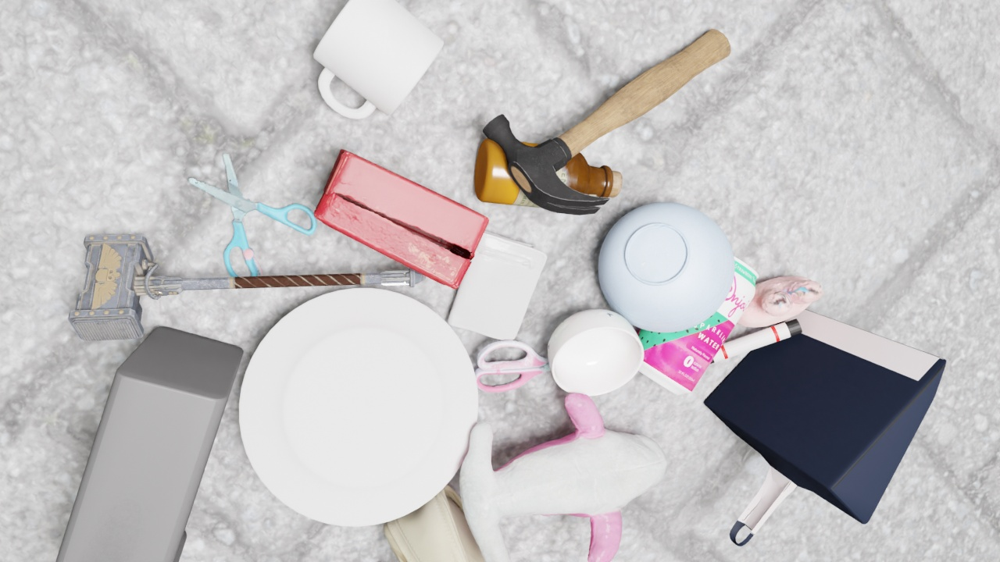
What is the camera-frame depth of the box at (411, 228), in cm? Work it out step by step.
Opposite edges: (326, 184), (474, 255)
Real span across the line of sight ≈ 16.4 cm
Span in pixels = √((474 - 326)² + (255 - 184)²) = 164 px
Focal length ≈ 720 px
Distance from the camera = focal length × real span / span in pixels = 720 × 16.4 / 164 = 72.0 cm
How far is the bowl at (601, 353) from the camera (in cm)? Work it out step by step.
Opposite edges: (547, 353), (643, 353)
Real span across the line of sight ≈ 10.8 cm
Span in pixels = 643 - 547 = 96 px
Distance from the camera = focal length × real span / span in pixels = 720 × 10.8 / 96 = 81.0 cm
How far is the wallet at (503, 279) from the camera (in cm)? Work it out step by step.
Opposite edges: (514, 240), (478, 333)
Real span across the line of sight ≈ 11.2 cm
Span in pixels = √((514 - 478)² + (333 - 240)²) = 100 px
Distance from the camera = focal length × real span / span in pixels = 720 × 11.2 / 100 = 80.6 cm
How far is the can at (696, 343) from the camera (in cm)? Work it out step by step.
Opposite edges: (738, 258), (653, 380)
Real span across the line of sight ≈ 17.4 cm
Span in pixels = √((738 - 653)² + (380 - 258)²) = 149 px
Distance from the camera = focal length × real span / span in pixels = 720 × 17.4 / 149 = 84.1 cm
